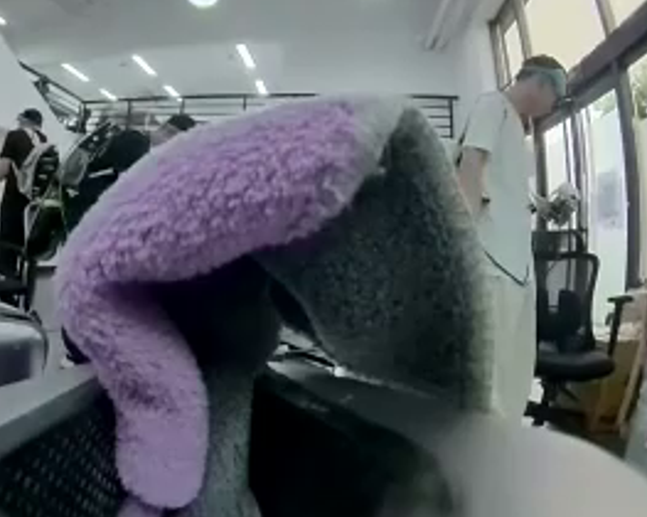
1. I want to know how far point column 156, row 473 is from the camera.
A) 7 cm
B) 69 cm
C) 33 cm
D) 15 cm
A
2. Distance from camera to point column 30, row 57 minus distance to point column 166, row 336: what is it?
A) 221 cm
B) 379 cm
B
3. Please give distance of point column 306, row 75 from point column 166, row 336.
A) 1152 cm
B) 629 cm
B
